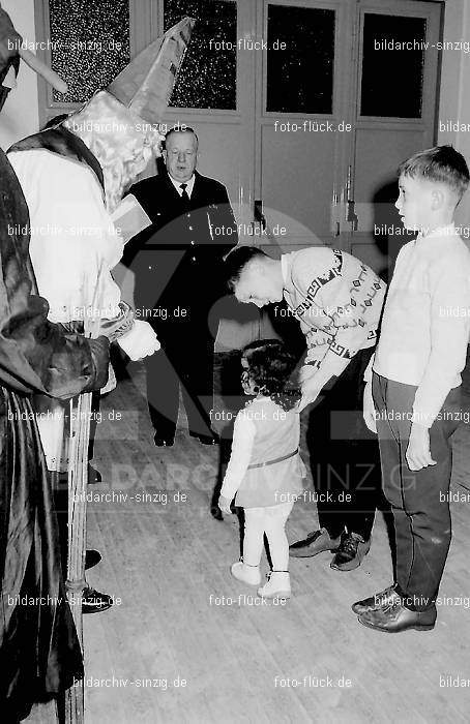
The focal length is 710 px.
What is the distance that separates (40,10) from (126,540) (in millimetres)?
3775

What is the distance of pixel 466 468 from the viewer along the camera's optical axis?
11.2ft

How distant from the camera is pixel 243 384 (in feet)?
7.08

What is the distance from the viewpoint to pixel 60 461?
6.63 feet

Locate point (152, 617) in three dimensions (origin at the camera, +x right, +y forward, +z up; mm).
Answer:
(-246, 2135, -767)

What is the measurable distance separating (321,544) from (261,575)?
10.7 inches

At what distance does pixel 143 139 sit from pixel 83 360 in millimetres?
861

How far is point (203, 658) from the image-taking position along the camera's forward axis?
6.34 feet

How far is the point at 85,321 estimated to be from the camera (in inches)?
56.6

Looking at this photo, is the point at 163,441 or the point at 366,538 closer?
the point at 366,538

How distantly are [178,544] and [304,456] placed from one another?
3.63 feet

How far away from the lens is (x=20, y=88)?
187 inches

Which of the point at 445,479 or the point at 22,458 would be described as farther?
the point at 445,479

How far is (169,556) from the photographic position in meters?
2.52

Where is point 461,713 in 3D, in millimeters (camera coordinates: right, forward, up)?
(546, 1721, -848)

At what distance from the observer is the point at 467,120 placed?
5574 mm

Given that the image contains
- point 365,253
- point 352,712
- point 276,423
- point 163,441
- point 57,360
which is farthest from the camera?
point 365,253

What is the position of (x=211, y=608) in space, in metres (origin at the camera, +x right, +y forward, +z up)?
(-0.07, 2.19, -0.76)

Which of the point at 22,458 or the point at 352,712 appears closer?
the point at 22,458

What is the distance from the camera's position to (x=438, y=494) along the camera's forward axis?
1876mm

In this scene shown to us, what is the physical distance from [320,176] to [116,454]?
10.2 ft

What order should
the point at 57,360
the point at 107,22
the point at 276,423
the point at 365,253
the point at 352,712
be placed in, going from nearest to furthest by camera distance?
the point at 57,360
the point at 352,712
the point at 276,423
the point at 107,22
the point at 365,253

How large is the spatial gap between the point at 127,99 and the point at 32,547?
1.16 meters
